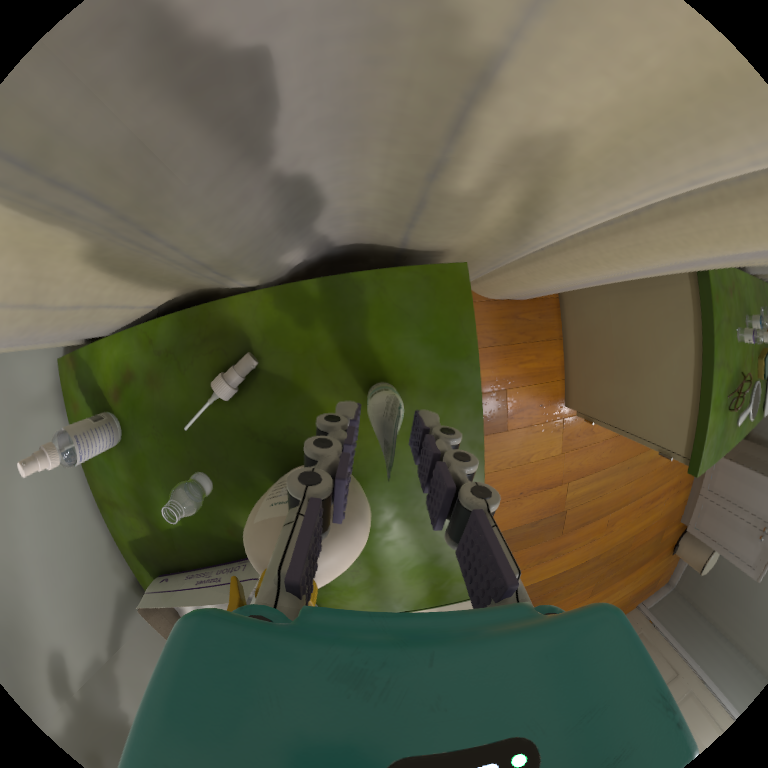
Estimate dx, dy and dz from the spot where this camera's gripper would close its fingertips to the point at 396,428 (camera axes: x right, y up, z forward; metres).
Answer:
(0.005, 0.007, -0.006)

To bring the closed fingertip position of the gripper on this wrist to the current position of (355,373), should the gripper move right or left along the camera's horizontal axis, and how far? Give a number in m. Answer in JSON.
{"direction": "left", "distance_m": 0.025}

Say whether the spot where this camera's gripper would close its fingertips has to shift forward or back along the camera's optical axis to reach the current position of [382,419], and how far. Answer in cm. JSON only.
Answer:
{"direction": "forward", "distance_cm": 2.0}

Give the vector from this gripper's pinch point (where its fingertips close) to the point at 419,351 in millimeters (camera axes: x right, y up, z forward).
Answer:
(28, 56, 95)

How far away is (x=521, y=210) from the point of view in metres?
0.152

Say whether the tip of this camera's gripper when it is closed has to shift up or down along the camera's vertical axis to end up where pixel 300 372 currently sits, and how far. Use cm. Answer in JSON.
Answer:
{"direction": "up", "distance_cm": 3.8}

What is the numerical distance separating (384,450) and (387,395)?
3.3 cm

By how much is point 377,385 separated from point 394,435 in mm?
92

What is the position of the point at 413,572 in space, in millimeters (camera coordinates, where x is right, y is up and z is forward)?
(33, -211, 281)

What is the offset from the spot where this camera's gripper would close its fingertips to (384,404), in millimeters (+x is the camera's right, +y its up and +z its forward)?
(-1, 17, 22)

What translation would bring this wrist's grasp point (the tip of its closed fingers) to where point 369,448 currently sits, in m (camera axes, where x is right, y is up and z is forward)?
(-0.014, -0.028, 0.106)

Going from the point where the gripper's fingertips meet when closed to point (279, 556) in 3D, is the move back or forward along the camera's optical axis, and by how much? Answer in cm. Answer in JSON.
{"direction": "back", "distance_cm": 8.5}

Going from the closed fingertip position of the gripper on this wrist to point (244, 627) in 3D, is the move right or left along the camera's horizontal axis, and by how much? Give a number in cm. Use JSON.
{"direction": "left", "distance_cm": 2.1}

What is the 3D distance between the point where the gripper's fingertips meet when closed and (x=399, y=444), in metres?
0.111

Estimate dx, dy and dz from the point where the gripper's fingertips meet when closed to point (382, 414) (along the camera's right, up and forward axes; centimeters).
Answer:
(-0.2, 1.1, 2.1)

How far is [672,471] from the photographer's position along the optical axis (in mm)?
1019

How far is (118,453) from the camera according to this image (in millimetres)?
241

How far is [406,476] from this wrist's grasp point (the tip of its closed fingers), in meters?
0.128

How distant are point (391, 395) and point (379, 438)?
2.7 cm

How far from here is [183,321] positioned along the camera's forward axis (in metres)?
0.226
